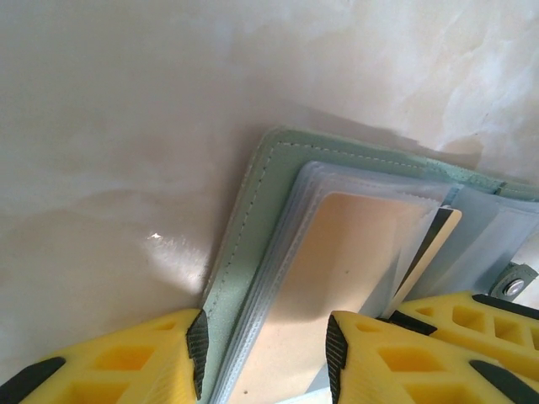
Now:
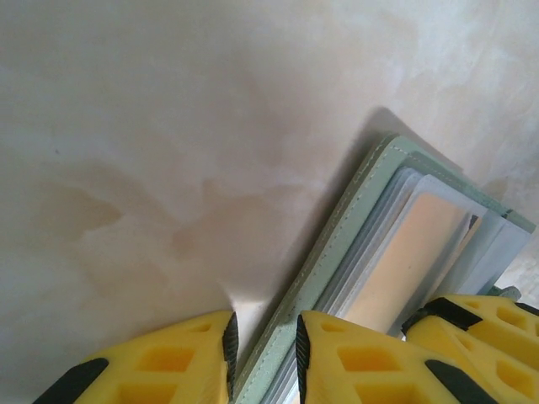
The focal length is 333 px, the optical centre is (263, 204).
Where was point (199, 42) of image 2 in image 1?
out of view
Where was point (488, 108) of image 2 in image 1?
[407, 54]
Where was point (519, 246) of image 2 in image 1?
[520, 212]
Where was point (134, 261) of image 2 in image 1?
out of view
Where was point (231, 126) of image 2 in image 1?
out of view
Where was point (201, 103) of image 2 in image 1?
out of view
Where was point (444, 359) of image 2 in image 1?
on the gripper
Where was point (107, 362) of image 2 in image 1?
on the gripper
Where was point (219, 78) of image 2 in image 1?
out of view
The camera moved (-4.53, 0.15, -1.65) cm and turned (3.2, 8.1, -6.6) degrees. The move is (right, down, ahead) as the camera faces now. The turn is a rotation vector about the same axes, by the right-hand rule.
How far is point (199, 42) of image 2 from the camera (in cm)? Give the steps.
In image 1: out of view, so can't triangulate
Estimated depth: about 5.4 cm
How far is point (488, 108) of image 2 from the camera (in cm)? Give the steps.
In image 1: (407, 54)
Lens distortion: small
With the camera's turn undone = (407, 54) rotated by (-3.2, -8.1, 6.6) degrees = (365, 96)
Parallax in x = 365 - 488 = -123 px
Pixels from centre = 365 - 263 = 102 px
Depth = (focal length * move right - pixels from centre * move ahead) / parallax = (333 * (-4.53) - 102 * (-1.65)) / (-123) = (-1508.49 - (-168.3)) / (-123) = -1340.19 / (-123) = 10.9 cm
